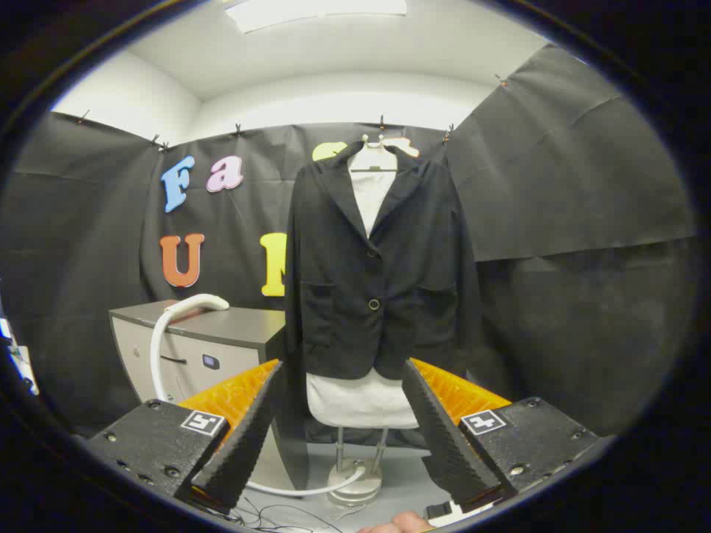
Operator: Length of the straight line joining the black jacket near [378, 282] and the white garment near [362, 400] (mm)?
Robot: 363
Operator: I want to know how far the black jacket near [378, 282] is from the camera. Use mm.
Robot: 555
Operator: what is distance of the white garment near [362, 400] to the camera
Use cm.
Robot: 53.1
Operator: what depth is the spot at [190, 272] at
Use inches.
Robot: 39.4
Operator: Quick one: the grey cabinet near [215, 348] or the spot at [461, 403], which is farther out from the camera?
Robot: grey cabinet near [215, 348]
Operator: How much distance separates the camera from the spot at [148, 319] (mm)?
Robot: 423
